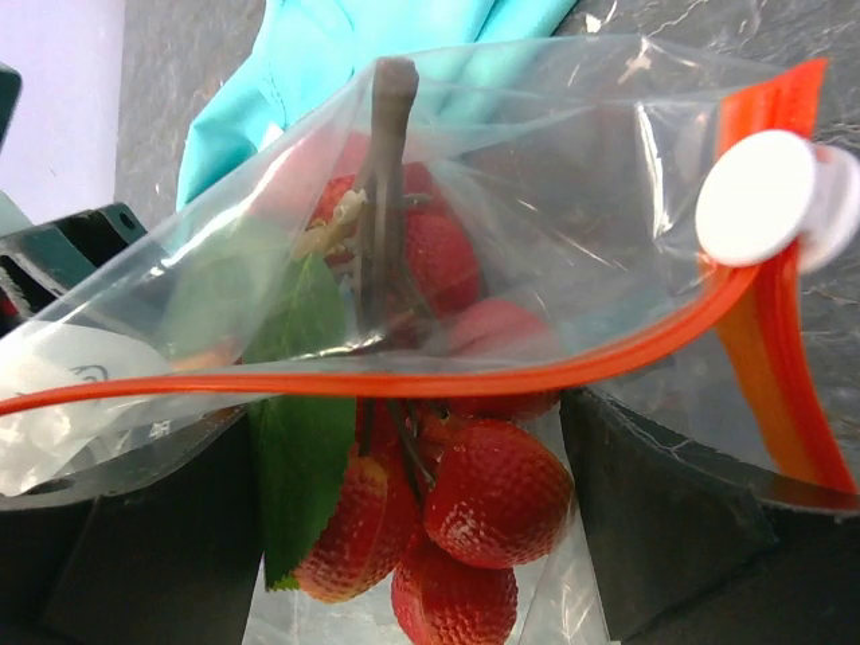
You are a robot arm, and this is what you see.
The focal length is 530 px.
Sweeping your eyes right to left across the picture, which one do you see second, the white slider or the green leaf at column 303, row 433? the green leaf
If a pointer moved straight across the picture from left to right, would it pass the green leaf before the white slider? yes
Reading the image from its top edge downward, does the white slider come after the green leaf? no
